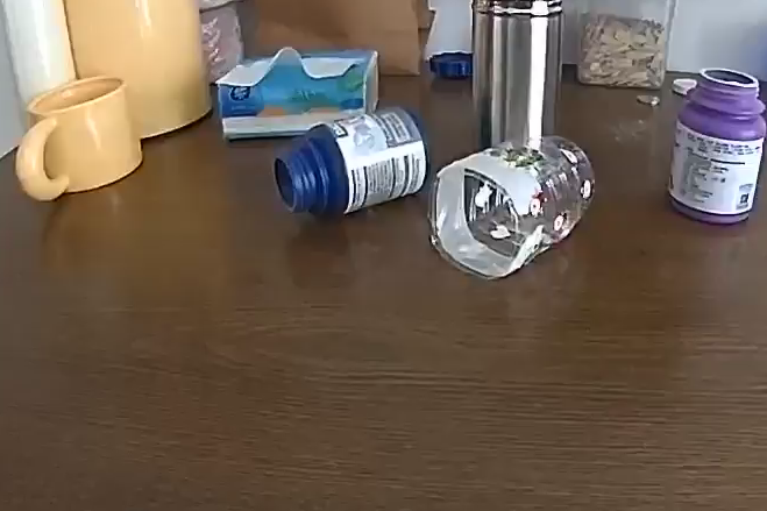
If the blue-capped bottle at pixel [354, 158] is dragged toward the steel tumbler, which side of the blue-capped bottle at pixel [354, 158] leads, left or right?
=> Right.
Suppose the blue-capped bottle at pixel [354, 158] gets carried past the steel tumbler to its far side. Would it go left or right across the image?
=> Right.
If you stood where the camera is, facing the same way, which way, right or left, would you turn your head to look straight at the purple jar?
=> Right.
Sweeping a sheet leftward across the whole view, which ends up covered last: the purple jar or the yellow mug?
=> The yellow mug.
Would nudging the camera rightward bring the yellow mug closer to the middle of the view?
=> No.
